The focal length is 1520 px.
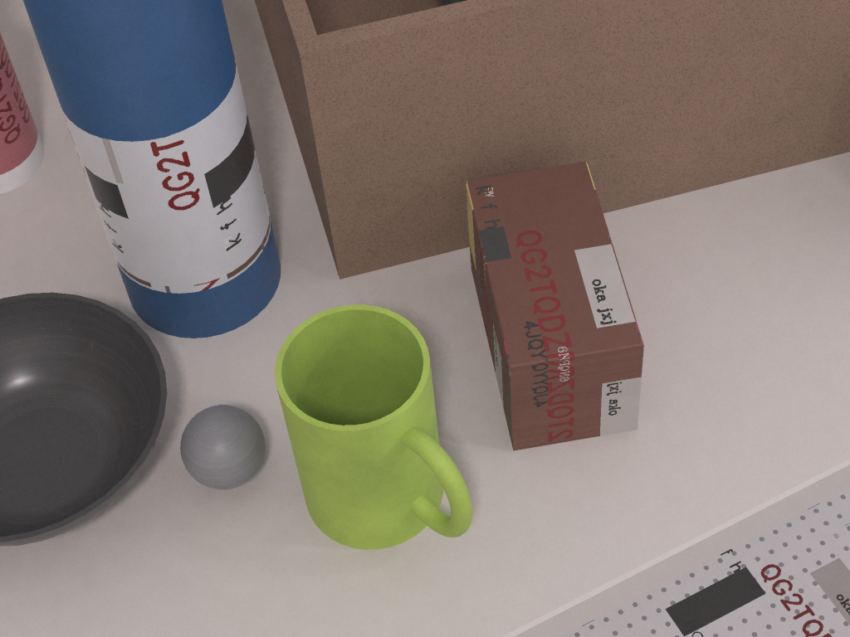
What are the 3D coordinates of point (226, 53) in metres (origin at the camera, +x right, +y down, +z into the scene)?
(-0.094, -0.126, 0.723)

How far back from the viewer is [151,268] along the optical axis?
2.610ft

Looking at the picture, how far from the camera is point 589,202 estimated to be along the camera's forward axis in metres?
0.782

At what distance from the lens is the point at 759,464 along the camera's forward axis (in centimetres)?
76.7

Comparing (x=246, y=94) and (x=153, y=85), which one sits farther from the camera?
(x=246, y=94)

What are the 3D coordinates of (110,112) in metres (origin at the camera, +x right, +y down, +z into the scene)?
(-0.145, -0.095, 0.704)

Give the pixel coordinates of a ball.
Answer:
[222, 447]

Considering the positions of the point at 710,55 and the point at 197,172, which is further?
the point at 710,55

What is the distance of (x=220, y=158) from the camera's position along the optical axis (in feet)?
2.458

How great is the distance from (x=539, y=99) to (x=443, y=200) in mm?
81

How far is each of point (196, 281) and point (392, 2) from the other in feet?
0.942

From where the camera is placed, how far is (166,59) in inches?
26.99

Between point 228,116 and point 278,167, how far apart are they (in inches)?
6.92

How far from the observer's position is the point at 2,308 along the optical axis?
0.805 meters

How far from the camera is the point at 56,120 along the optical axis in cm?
95.4

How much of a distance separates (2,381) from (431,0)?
380 mm

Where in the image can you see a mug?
[376, 459]

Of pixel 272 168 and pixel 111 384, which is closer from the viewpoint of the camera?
pixel 111 384

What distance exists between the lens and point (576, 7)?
749 mm
